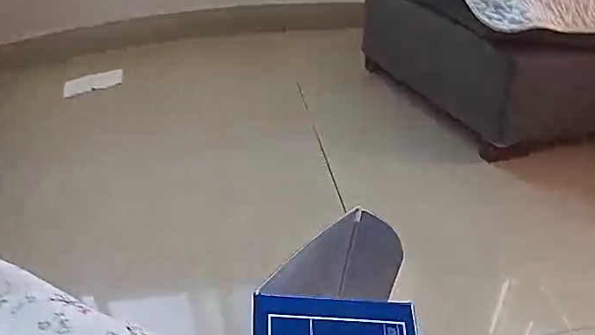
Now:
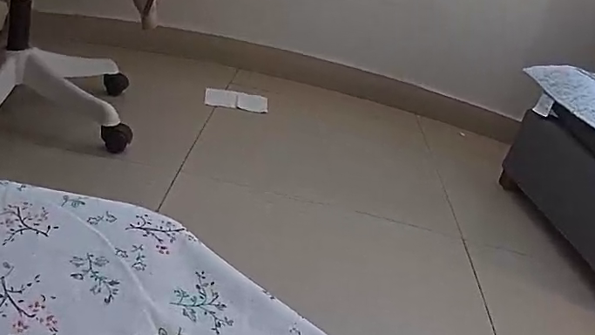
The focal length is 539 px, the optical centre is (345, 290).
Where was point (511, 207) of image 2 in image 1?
[378, 87]
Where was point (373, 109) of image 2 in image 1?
[231, 41]
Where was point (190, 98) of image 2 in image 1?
[50, 97]
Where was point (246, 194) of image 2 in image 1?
[96, 167]
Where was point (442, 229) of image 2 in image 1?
[294, 133]
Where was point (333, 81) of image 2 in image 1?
[188, 29]
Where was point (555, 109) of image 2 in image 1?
out of view
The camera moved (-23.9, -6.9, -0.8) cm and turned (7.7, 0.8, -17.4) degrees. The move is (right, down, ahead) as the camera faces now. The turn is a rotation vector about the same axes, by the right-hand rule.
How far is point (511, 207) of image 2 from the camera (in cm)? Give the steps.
In image 1: (378, 87)
Lens distortion: too large to triangulate
Estimated depth ≈ 129.8 cm
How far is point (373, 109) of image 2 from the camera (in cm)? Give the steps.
In image 1: (231, 41)
Lens distortion: too large to triangulate
Estimated depth ≈ 158.3 cm
